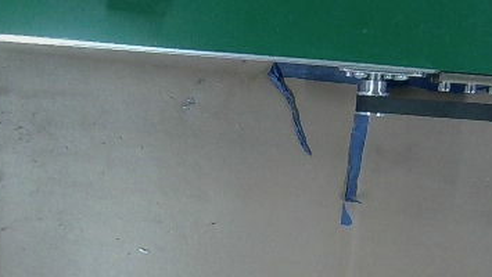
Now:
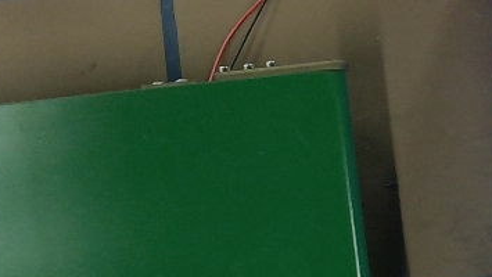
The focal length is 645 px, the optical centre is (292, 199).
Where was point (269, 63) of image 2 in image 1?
out of view
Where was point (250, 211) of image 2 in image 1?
out of view
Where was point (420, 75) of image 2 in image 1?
out of view
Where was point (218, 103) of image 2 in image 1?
out of view
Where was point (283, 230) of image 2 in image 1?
out of view
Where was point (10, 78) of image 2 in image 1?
out of view
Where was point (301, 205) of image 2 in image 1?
out of view
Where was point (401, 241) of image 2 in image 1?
out of view
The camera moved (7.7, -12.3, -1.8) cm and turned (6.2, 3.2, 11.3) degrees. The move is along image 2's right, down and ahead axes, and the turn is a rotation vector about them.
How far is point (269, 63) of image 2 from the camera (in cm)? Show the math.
Same point in image 1: out of view, so can't triangulate
Depth by eye ≈ 45.2 cm
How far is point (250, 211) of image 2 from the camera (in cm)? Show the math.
Same point in image 1: out of view, so can't triangulate
Depth by eye ≈ 38.9 cm
